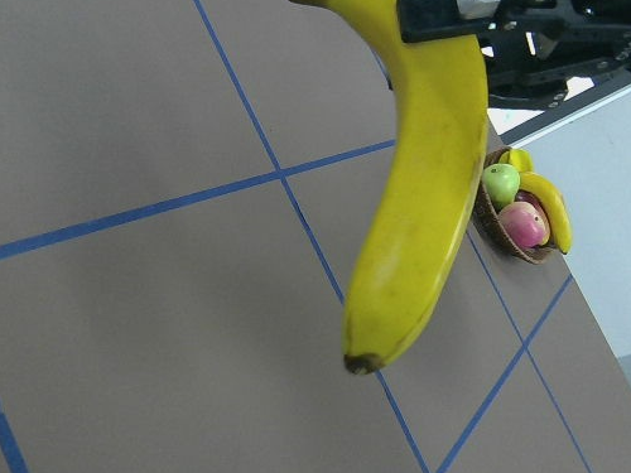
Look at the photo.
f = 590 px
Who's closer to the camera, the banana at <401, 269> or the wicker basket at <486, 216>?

banana

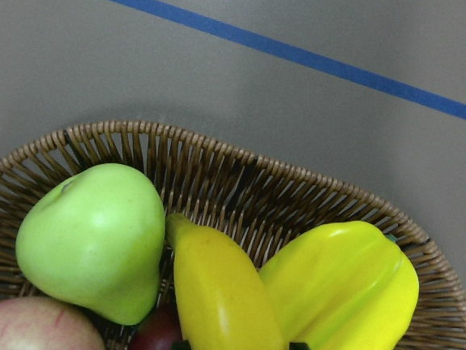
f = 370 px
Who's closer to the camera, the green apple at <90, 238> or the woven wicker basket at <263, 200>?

green apple

